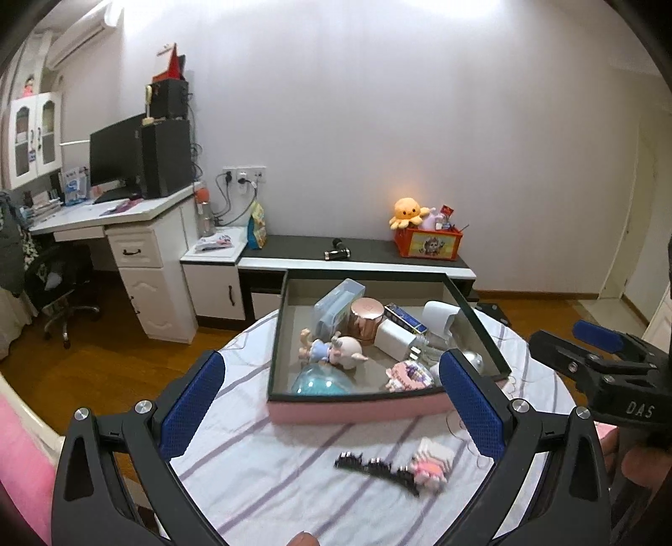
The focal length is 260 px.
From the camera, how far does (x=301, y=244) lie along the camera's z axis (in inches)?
52.95

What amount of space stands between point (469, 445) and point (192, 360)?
1.256 meters

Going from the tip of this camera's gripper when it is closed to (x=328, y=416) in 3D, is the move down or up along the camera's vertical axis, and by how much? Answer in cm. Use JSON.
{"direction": "down", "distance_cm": 10.7}

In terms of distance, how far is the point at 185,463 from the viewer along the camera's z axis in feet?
0.591

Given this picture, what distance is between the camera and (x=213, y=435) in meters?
0.217

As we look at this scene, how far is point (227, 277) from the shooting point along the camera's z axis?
3.756ft

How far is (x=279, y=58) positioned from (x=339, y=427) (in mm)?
1466

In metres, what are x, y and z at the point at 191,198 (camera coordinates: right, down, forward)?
(-0.709, -0.401, 1.151)

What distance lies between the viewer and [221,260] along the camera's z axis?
1.101 m

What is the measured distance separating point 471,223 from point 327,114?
1.054 m

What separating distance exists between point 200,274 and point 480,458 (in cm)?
123.7

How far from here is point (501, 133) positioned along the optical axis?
111.3 centimetres

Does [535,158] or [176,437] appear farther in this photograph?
[535,158]

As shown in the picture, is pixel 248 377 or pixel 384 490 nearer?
pixel 384 490

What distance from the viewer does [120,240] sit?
0.855 metres

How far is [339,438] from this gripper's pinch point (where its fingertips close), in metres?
0.170

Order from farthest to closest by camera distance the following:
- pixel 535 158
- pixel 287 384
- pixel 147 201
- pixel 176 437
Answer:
pixel 535 158, pixel 147 201, pixel 287 384, pixel 176 437

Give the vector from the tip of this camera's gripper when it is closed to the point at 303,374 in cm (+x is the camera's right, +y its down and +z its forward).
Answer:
(-3.0, 7.6, 14.5)

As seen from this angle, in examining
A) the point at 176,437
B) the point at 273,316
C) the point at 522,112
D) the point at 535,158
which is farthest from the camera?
the point at 535,158

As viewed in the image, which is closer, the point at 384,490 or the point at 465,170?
the point at 384,490

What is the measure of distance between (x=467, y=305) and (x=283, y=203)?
46.89 inches

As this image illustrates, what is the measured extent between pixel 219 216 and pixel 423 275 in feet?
4.168

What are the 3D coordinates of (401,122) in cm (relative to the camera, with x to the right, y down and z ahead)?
(37.0, -79.8, 113.5)

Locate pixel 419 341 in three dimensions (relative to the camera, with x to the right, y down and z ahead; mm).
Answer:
(120, 87, 324)

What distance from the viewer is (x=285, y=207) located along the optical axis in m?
1.372

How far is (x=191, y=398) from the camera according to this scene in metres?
0.075

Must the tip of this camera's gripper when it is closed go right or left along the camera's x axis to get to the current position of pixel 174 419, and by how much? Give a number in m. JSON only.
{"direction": "left", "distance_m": 0.048}
